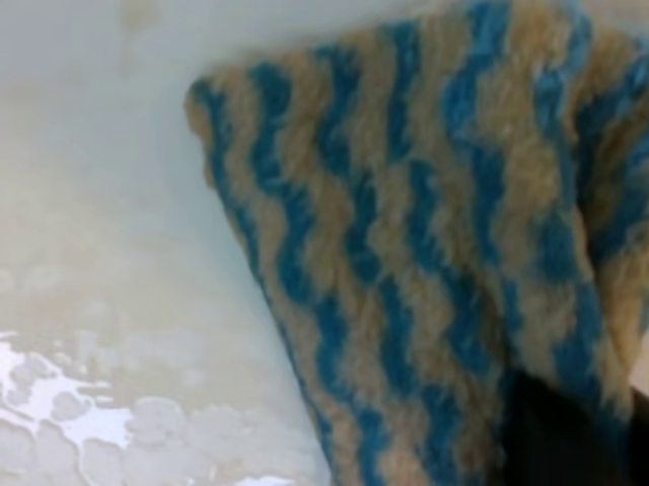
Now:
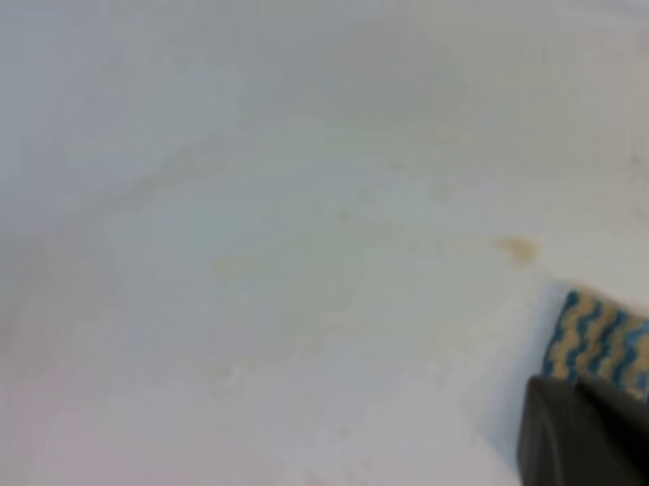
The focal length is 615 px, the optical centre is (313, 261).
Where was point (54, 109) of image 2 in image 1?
out of view
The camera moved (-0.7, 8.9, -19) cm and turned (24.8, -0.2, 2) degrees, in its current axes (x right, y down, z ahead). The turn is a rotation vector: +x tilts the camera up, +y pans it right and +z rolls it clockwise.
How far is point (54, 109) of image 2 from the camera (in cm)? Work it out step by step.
Match in image 1: out of view, so can't triangulate
Depth ≈ 27.7 cm
